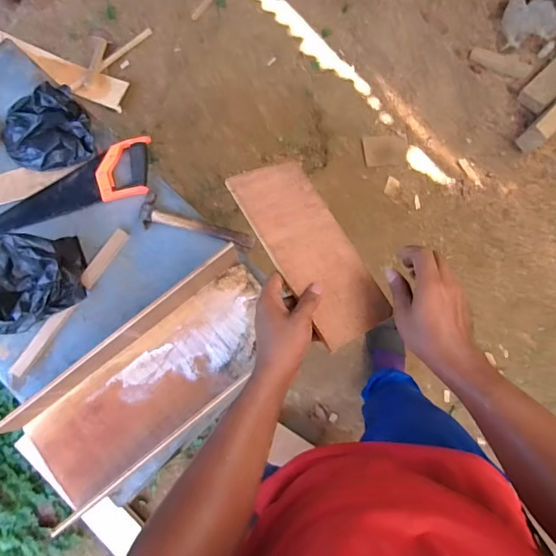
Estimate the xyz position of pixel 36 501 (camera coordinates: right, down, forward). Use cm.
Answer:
(-71.1, 65.9, 133.5)

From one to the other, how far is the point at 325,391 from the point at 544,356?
710 millimetres

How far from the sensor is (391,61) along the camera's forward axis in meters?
1.687

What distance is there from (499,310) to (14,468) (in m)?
1.582

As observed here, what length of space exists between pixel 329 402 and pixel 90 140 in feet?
3.416

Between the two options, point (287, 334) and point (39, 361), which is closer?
point (287, 334)

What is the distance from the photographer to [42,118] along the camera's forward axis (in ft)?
3.086

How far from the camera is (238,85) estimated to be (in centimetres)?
166.1

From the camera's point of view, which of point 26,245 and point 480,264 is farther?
point 480,264

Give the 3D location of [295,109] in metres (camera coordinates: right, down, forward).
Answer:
(0.065, -0.612, 1.647)

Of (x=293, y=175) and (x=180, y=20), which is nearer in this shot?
(x=293, y=175)

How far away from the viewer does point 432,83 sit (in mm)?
1675

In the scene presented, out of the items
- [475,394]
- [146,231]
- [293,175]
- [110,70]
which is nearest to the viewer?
[475,394]

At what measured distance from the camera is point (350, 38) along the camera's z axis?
5.589 ft

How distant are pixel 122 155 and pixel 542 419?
35.35 inches

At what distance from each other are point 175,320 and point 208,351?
0.092 meters

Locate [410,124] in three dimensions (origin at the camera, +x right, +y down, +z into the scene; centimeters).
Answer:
(47.6, -55.3, 163.1)

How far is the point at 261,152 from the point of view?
163.3 centimetres

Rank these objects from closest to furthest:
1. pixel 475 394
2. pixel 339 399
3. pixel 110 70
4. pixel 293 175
pixel 475 394, pixel 293 175, pixel 339 399, pixel 110 70

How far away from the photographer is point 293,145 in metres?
1.635

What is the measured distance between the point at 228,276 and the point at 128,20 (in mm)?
1319

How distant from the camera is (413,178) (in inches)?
62.97

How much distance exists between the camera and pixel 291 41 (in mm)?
1682
